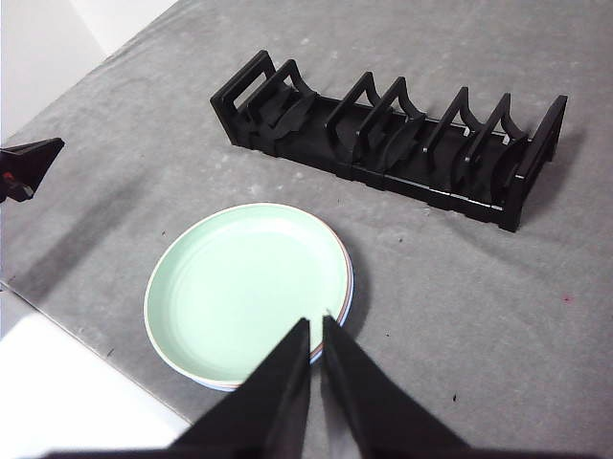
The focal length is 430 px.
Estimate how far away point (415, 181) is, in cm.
47.9
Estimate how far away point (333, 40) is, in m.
0.74
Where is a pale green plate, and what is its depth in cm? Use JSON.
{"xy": [254, 268], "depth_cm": 47.3}
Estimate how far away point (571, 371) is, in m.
0.34
